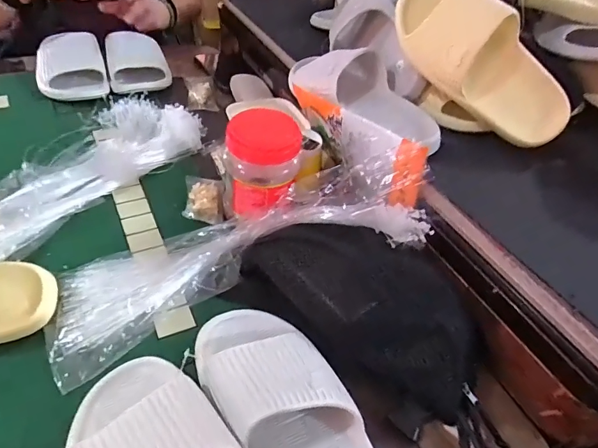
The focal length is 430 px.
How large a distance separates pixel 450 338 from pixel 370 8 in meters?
0.483

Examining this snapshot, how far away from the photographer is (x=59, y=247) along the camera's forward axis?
19.68 inches

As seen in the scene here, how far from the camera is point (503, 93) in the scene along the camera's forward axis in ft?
1.755

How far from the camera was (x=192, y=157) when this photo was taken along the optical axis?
63.7 centimetres

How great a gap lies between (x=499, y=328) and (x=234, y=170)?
329 millimetres

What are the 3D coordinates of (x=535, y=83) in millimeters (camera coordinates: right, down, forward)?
(278, -165, 511)

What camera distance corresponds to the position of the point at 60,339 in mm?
407

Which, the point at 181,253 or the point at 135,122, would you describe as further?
the point at 135,122

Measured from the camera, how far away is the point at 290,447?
357 mm

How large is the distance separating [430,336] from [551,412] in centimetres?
13.0

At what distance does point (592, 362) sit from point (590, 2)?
1.565 feet

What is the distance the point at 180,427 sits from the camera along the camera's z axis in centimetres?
31.3

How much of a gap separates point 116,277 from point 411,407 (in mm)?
327

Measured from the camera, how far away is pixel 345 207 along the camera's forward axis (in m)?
0.452

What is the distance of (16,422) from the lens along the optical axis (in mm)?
357

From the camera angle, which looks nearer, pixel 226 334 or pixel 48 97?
pixel 226 334

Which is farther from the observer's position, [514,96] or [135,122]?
[135,122]

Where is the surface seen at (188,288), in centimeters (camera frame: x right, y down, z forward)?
(-11.8, 6.9, 45.8)

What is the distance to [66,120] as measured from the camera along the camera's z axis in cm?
67.7

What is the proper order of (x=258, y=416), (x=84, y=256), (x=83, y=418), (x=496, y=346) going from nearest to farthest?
(x=258, y=416), (x=83, y=418), (x=496, y=346), (x=84, y=256)

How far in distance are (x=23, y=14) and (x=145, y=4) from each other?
235mm

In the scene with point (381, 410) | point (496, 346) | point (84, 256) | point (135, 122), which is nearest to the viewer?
point (381, 410)

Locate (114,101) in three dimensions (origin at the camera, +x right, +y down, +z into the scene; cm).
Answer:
(-30.5, -20.3, 69.7)
